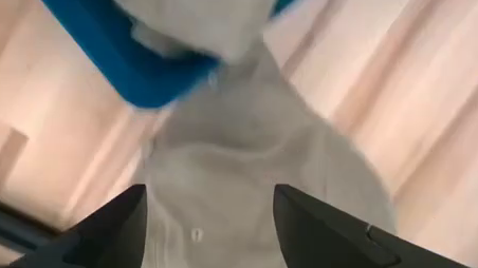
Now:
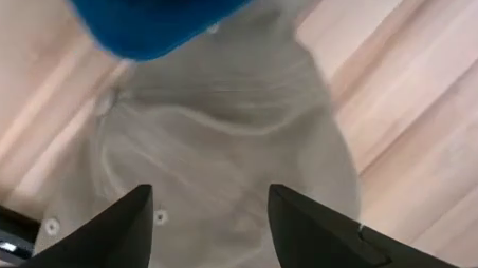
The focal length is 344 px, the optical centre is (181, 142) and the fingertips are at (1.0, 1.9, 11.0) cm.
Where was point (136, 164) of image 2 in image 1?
[173, 192]
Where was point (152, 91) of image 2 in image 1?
[179, 135]
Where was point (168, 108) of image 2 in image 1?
[192, 146]
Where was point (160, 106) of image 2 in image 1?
[186, 145]
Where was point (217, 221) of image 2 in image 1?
[244, 235]
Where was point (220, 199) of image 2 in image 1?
[245, 216]
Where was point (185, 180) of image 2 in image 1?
[212, 201]
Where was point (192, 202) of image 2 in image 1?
[221, 221]
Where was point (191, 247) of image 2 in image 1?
[223, 260]
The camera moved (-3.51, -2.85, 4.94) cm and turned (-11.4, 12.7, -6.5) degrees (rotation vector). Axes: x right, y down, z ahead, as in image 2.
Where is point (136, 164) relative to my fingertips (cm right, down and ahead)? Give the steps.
Match in image 1: (173, 192)
Lens distortion: small
With the camera's turn undone = (173, 192) rotated by (11.4, -12.7, 6.5) degrees = (93, 118)
Shift in y = 118 - 164 = -46 px
Pixels from centre = 118 - 142 = -24 px
Depth = (focal length * move down - pixels from centre * move ahead) / shift = (344 * (-2.85) - (-24) * 4.94) / (-46) = (-980.4 - (-118.56)) / (-46) = -861.84 / (-46) = 18.7 cm
Right of the camera = (x - centre x) * depth / focal length = (136 - 181) * 18.7 / 344 = -2.4 cm
Down from the camera = (y - centre y) * depth / focal length = (164 - 142) * 18.7 / 344 = 1.2 cm
From the fingertips = (right, down, depth) - fingertips = (-2.4, 1.2, 18.7) - (1.0, 1.9, 11.0) = (-3.4, -0.7, 7.7) cm
Between the fingers? no
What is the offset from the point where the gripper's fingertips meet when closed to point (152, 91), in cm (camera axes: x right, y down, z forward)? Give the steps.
Match in image 1: (179, 135)
Lens distortion: small
With the camera's turn undone = (179, 135) rotated by (11.4, -12.7, 6.5) degrees = (105, 59)
Shift in x = 105 - 152 = -47 px
Pixels from centre = 105 - 181 = -76 px
Depth = (focal length * move right - pixels from centre * move ahead) / shift = (344 * (-3.51) - (-76) * 4.94) / (-47) = (-1207.44 - (-375.44)) / (-47) = -832 / (-47) = 17.7 cm
Right of the camera = (x - centre x) * depth / focal length = (152 - 181) * 17.7 / 344 = -1.5 cm
Down from the camera = (y - centre y) * depth / focal length = (91 - 142) * 17.7 / 344 = -2.6 cm
From the fingertips = (right, down, depth) - fingertips = (-1.5, -2.6, 17.7) - (1.0, 1.9, 11.0) = (-2.5, -4.5, 6.7) cm
Between the fingers? no
